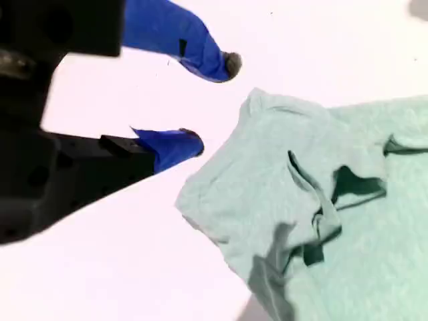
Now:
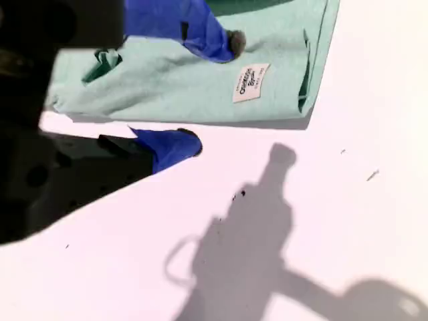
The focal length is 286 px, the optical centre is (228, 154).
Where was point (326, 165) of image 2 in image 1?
out of view
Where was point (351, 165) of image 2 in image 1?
out of view
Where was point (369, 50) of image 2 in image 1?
out of view
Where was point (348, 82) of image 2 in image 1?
out of view
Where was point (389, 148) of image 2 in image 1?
out of view
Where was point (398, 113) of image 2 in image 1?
out of view
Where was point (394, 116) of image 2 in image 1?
out of view
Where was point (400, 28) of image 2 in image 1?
out of view
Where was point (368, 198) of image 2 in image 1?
out of view
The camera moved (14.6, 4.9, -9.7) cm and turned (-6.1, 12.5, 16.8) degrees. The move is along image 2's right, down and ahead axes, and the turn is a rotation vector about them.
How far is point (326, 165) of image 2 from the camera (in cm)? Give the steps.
In image 1: out of view, so can't triangulate
Depth by eye ≈ 15.3 cm
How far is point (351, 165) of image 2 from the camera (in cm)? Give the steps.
In image 1: out of view, so can't triangulate
Depth by eye ≈ 14.6 cm
